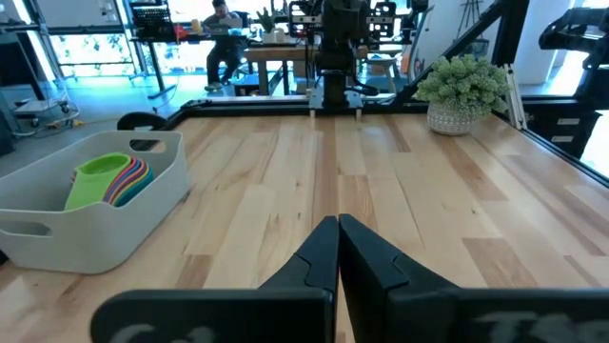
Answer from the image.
The spot at pixel column 232, row 118 lies at roughly 73.8 centimetres from the camera.
The spot at pixel column 67, row 72 has a depth from the camera of 418.1 centimetres.
The z-distance from the camera to the spot at pixel column 179, row 79 is 401.2 centimetres.
The spot at pixel column 133, row 256 appears at a camera distance of 31.8 centimetres.
Out of the spot at pixel column 2, row 114 and the spot at pixel column 329, row 204, the one further from the camera is the spot at pixel column 2, row 114.
Straight-line distance, the spot at pixel column 329, row 204 to the spot at pixel column 232, row 118: 43.2 centimetres.
In camera coordinates, the spot at pixel column 376, row 257 has a depth of 7.2 centimetres.
A straight line from the spot at pixel column 376, row 257 to the spot at pixel column 67, row 72 would be 546.4 centimetres long.
